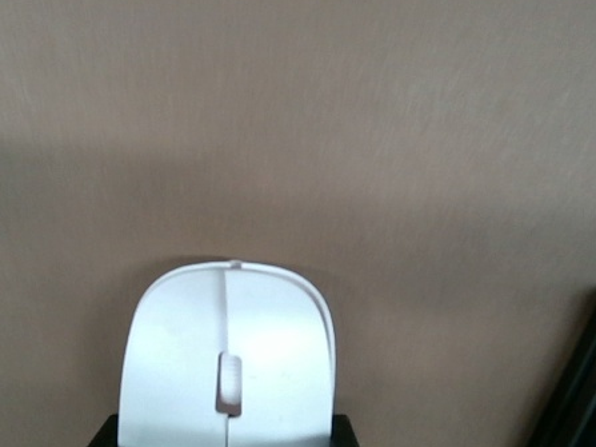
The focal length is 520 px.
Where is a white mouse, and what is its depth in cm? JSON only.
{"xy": [231, 363], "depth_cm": 14.1}
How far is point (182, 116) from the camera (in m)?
0.142
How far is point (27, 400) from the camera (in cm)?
15.6
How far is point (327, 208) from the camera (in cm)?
14.8
